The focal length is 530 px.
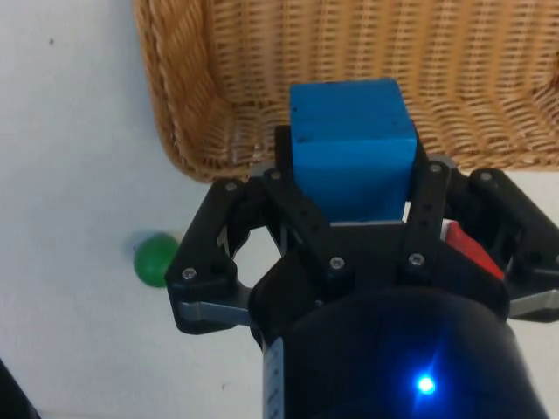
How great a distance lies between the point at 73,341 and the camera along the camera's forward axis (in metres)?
0.546

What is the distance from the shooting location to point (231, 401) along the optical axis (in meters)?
0.630

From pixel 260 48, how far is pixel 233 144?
6.4 cm

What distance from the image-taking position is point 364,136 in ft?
0.592

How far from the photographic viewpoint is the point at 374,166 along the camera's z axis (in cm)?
18.5

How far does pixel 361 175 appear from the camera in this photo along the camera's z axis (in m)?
0.188

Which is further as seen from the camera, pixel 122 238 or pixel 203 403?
pixel 203 403

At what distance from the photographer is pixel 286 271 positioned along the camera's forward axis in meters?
0.146

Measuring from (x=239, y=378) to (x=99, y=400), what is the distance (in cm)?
16.5

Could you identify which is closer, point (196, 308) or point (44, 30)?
point (196, 308)

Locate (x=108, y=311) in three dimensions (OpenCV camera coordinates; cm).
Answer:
(-16.8, 9.0, 52.0)

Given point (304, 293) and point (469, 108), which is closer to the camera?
point (304, 293)

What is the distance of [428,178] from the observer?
17.2cm

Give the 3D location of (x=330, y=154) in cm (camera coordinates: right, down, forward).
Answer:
(1.7, -2.2, 18.3)

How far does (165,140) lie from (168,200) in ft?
0.398

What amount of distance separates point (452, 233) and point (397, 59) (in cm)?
18.3

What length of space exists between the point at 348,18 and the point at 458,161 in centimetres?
11.6

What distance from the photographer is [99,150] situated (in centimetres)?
40.5

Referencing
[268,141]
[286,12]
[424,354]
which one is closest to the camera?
[424,354]

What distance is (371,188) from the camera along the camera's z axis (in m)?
0.192

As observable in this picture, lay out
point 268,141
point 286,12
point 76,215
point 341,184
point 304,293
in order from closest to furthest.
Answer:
point 304,293 < point 341,184 < point 286,12 < point 268,141 < point 76,215

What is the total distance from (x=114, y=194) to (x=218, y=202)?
27.9cm

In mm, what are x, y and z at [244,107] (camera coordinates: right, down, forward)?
(-26, -78, 372)
